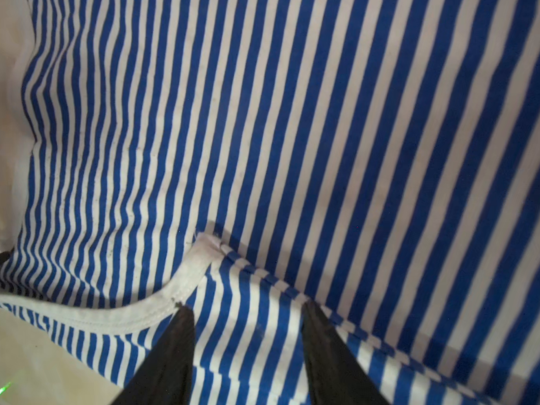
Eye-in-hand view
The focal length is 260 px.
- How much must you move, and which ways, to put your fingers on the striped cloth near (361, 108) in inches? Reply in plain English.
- Estimate: 1.8 inches to the right, 2.4 inches up and 1.5 inches forward.
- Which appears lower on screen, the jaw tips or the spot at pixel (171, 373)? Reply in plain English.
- In the photo, the spot at pixel (171, 373) appears lower than the jaw tips.
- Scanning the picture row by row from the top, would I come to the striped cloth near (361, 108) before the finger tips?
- Yes.
